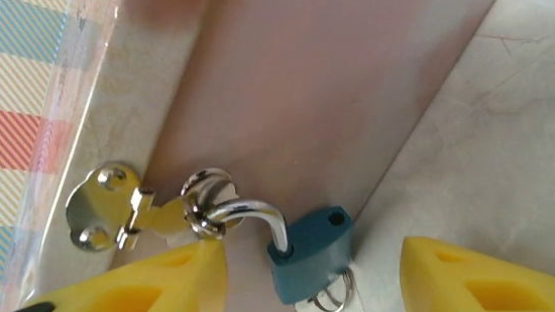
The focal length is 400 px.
**Question:** How far left or right, up or down, and forward or back must the fingertips move to reach the metal hasp @ 104,208?
**Answer:** 44 mm to the left, 17 mm up, 3 mm back.

**Question:** How much space is there between your fingertips and the padlock @ 311,253?
**Answer:** About 17 mm.

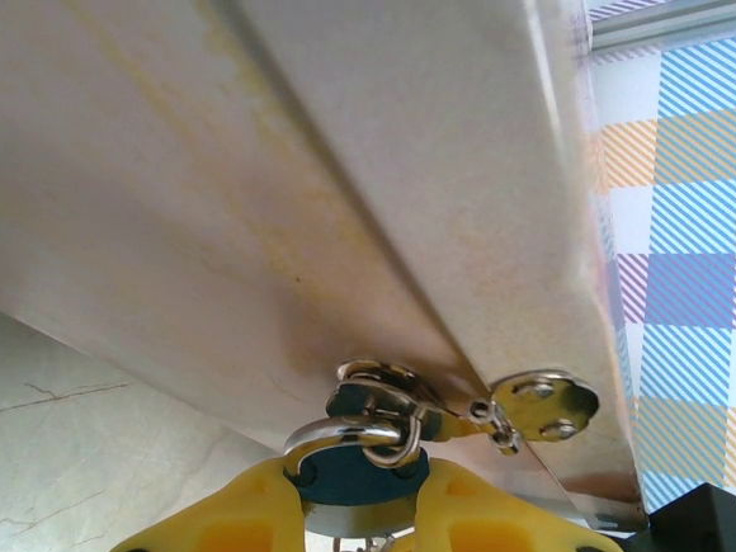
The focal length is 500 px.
**Question:** How far left or right, up or down, and forward or back must the fingertips move to reach the hasp plate @ 545,405?
**Answer:** 25 mm to the right, 30 mm up, 12 mm back.

**Question:** How much space is there between your fingertips and the small blue padlock @ 358,479?
**Answer:** About 13 mm.

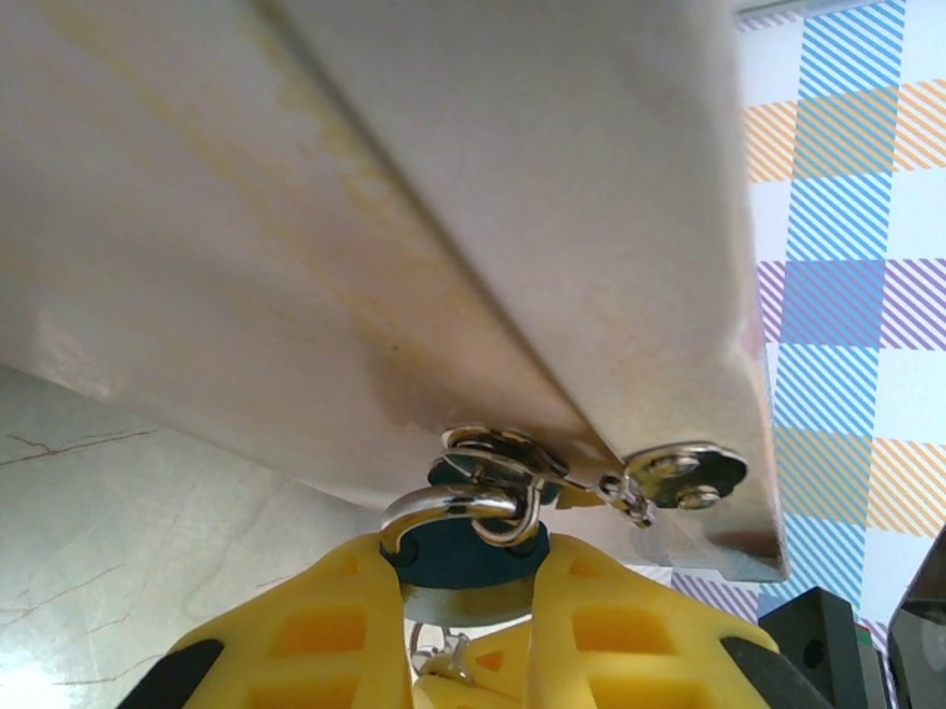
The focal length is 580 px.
**Question:** How far left or right, up or down, and forward or back must the fingertips move to reach the padlock @ 466,550?
**Answer:** 1 mm to the left, 10 mm up, 4 mm back.

**Question:** How much space is there between your fingertips and the shackle @ 458,510?
**Answer:** About 23 mm.

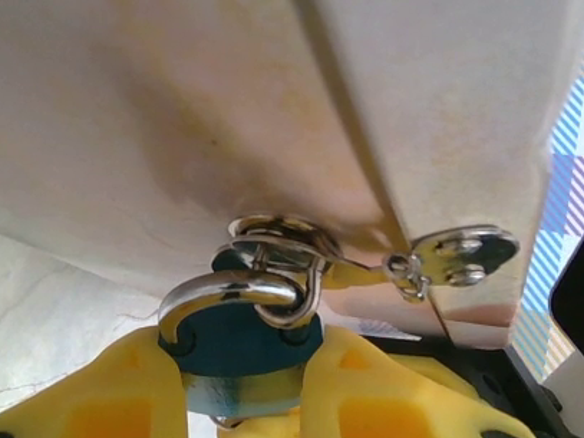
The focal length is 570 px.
**Question:** How far left or right, up or down, and forward or back must the fingertips move to reach the small blue padlock @ 246,342?
**Answer:** 0 mm to the right, 10 mm up, 4 mm back.

